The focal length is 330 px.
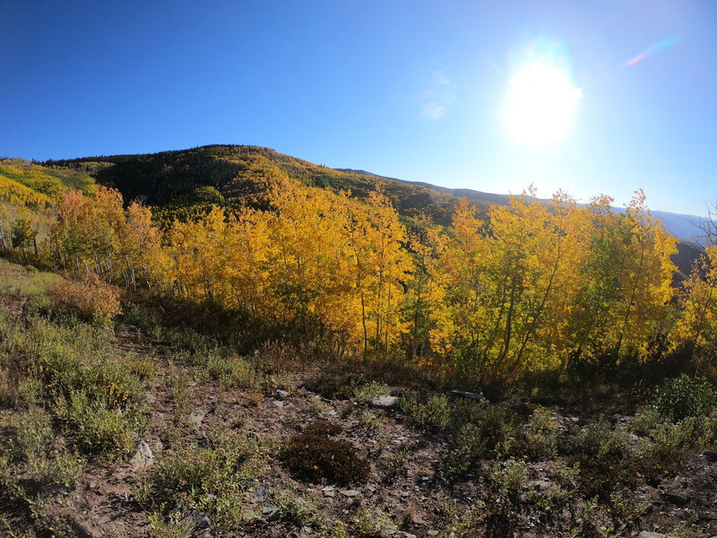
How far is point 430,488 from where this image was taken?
19.2ft

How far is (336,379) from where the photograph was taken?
385 inches

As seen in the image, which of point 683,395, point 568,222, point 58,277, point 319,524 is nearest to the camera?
point 319,524

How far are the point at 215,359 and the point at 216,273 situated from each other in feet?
41.7

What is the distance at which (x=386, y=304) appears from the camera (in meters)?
18.2

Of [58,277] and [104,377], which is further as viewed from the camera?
[58,277]

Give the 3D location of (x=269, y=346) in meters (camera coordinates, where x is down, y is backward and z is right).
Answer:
(2.79, -11.95, -3.21)

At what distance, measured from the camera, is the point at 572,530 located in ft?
15.6

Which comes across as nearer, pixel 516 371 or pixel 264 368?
pixel 264 368

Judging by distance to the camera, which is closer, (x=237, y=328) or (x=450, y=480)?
(x=450, y=480)

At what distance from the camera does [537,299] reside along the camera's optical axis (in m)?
15.3

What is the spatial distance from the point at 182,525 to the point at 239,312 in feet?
48.9

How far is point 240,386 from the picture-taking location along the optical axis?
8.60m

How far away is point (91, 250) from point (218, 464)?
128 ft

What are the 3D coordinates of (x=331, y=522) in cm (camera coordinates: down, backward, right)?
(359, -470, -39)

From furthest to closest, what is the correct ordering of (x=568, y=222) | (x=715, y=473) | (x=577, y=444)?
(x=568, y=222) → (x=577, y=444) → (x=715, y=473)

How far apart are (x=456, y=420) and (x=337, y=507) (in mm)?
3985

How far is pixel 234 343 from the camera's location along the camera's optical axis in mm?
12125

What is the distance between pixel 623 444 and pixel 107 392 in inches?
400

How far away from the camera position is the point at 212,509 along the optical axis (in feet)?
14.2

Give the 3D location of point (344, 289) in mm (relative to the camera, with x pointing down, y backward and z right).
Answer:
(931, -15305, -642)

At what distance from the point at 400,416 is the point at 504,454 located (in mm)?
2480

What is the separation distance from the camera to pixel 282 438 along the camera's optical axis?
21.5 ft
